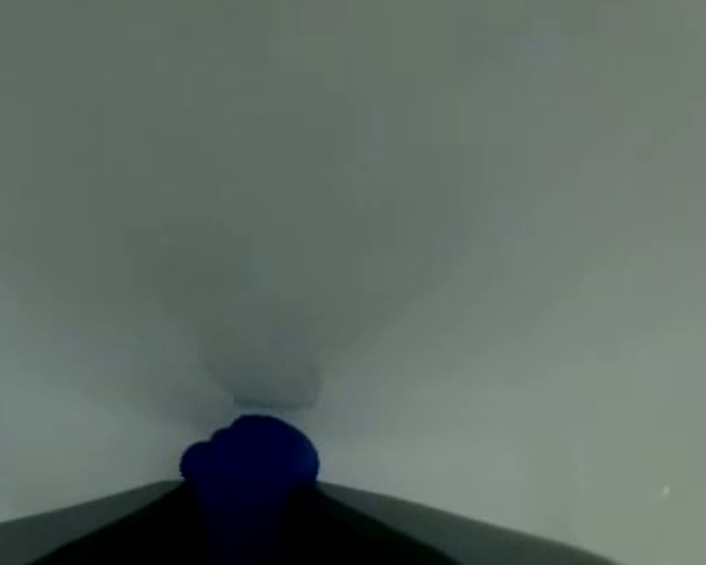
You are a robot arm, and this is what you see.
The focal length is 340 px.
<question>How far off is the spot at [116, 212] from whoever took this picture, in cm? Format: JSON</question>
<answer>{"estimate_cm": 7.3}</answer>
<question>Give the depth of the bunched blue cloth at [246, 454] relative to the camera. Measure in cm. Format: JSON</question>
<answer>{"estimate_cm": 8.6}</answer>
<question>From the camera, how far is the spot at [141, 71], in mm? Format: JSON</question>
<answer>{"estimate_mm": 68}</answer>
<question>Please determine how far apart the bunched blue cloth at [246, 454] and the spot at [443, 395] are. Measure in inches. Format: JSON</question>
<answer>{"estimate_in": 2.4}</answer>
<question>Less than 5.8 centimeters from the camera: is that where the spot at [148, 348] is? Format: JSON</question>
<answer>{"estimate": false}</answer>
